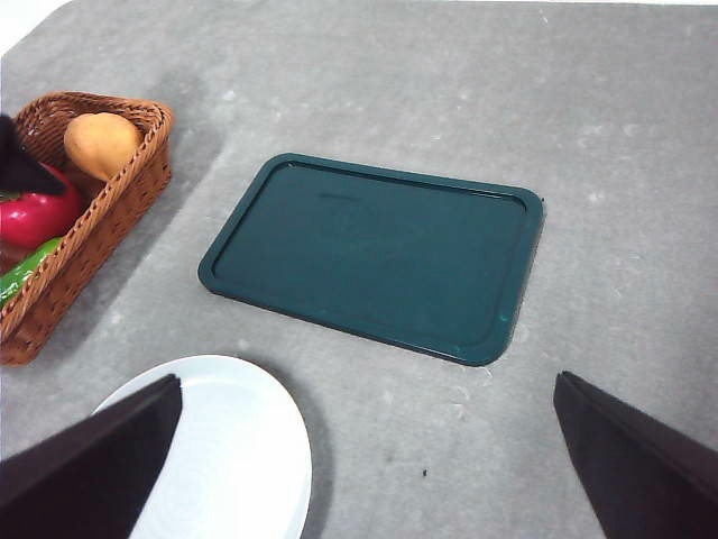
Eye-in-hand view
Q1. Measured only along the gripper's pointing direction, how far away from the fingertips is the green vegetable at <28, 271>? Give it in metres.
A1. 0.301 metres.

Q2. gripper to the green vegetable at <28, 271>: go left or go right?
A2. Left.

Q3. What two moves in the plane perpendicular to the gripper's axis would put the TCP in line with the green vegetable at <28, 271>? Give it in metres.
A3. 0.290 metres left and 0.088 metres down.

